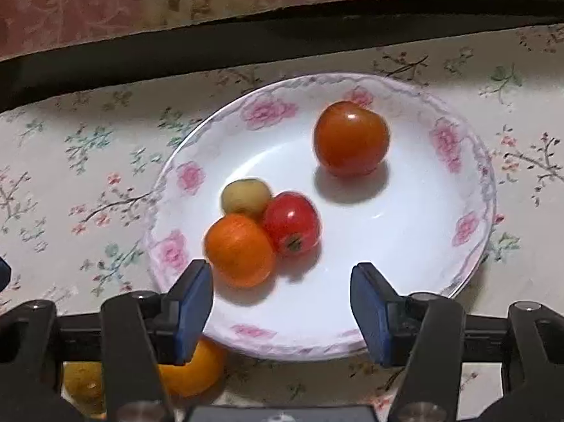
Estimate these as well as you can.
If the yellow-green fruit at (249, 198) were picked up and set down at the white flowered plate at (420, 218), which way would it have moved across the image: left or right?
A) right B) left
A) right
Can you tell me if the yellow-green fruit at (249, 198) is right or left of the tomato at (352, 137) in this shot?
A) right B) left
B) left
width of the tomato at (352, 137) less than 19 mm?
A) No B) Yes
A) No
As seen in the frame, should the tomato at (352, 137) be carried up or down to reach the white flowered plate at (420, 218)?
A) up B) down
B) down
